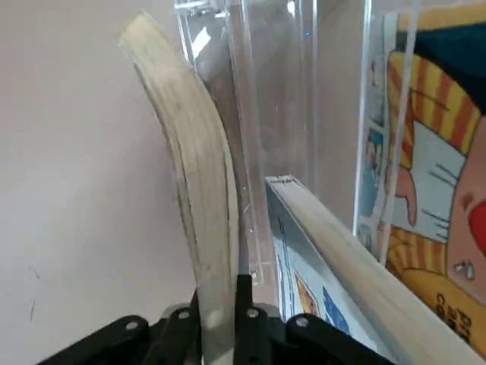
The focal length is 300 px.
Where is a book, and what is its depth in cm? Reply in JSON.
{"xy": [186, 112], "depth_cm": 10.4}
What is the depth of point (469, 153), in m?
0.094
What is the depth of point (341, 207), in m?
0.358
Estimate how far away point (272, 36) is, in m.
0.274
